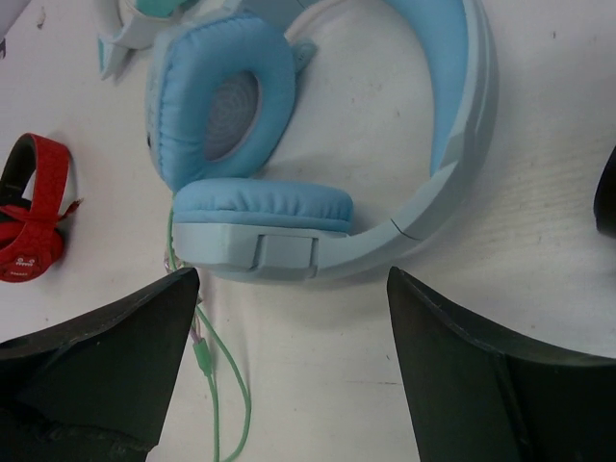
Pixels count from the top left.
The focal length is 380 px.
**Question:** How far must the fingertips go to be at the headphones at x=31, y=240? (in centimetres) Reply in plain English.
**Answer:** Roughly 42.3cm.

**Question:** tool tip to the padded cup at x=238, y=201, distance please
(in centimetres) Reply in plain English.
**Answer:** 4.5cm from the fingertips.

